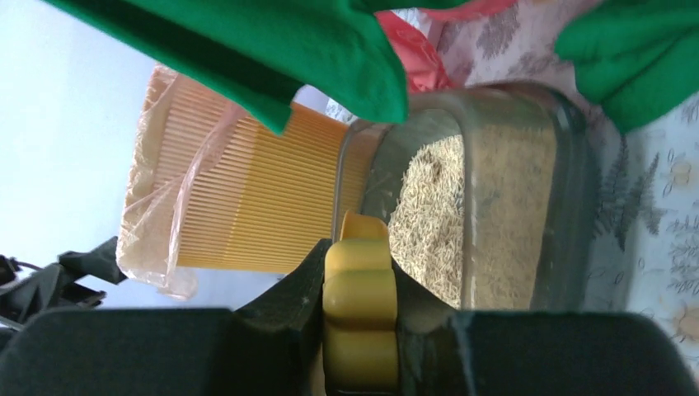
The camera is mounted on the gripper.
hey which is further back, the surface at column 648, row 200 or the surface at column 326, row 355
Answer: the surface at column 648, row 200
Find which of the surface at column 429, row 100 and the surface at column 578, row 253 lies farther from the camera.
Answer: the surface at column 429, row 100
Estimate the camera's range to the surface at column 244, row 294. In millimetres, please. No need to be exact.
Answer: roughly 952 millimeters
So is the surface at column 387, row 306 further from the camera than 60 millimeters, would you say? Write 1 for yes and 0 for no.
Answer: 1
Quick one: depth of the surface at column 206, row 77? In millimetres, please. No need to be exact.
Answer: roughly 182 millimeters
